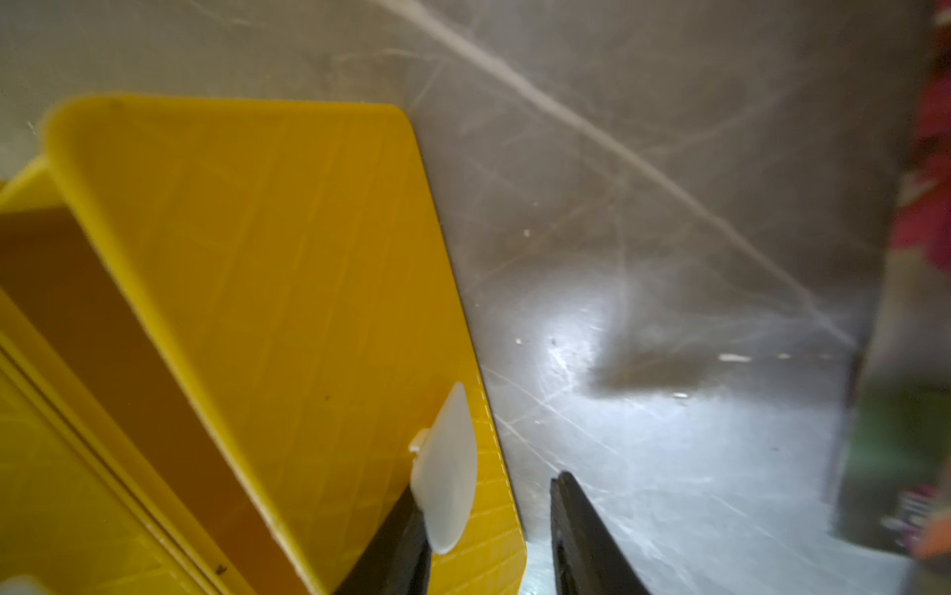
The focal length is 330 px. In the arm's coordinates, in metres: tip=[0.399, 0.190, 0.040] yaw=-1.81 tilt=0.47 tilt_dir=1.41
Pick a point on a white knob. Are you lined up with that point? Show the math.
White knob: at (445, 463)
Going straight down, the gripper lands at: (526, 409)
Error right in the image ≈ -0.012 m
Error up in the image ≈ 0.005 m (measured in the arm's xy plane; from this camera angle, the point appears below the landing spot)
Image right, in the arm's axes = (cos(yaw), sin(yaw)) = (cos(-1.81), sin(-1.81)) = (-0.237, -0.972)
Image up, in the arm's axes = (-sin(yaw), cos(yaw)) = (0.972, -0.237)
Move = error right · image right + error up · image up = -0.012 · (-0.237, -0.972) + 0.005 · (0.972, -0.237) = (0.008, 0.010) m
Goal = tip + move = (0.399, 0.190) + (0.008, 0.010) = (0.407, 0.200) m
Length of the move = √(0.008² + 0.010²) = 0.013 m
Lined up (within 0.02 m)? 0.013 < 0.02, so yes
